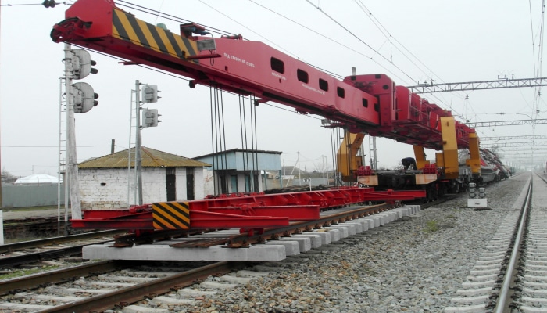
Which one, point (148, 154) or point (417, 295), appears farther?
point (148, 154)

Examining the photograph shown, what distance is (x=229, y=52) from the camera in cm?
737

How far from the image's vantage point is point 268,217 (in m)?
6.20

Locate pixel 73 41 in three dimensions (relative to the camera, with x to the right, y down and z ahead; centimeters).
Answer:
(-241, -138, 562)

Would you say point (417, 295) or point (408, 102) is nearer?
point (417, 295)

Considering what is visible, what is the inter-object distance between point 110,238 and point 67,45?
18.5ft

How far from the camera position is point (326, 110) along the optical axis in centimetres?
1081

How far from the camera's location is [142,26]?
600 centimetres

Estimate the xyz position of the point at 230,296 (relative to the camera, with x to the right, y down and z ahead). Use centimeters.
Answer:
(-45, 149, 496)

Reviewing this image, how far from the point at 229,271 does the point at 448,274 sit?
2935 mm

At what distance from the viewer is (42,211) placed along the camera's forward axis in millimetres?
25875

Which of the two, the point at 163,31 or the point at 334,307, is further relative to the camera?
the point at 163,31

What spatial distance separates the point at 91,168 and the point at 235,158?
24.6 feet

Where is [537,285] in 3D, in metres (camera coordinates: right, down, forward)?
(3.03, 1.48, 5.36)

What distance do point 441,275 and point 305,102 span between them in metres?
4.83

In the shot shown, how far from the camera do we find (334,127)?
12.6m

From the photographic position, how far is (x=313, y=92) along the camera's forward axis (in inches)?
396

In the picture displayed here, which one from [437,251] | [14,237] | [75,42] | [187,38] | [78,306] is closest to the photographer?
[78,306]

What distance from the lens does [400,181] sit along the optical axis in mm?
16578

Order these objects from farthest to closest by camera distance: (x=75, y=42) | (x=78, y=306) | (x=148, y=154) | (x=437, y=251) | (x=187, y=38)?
(x=148, y=154)
(x=437, y=251)
(x=187, y=38)
(x=75, y=42)
(x=78, y=306)

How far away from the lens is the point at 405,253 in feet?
25.8

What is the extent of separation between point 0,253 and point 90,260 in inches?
88.5

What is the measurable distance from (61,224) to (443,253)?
11798 millimetres
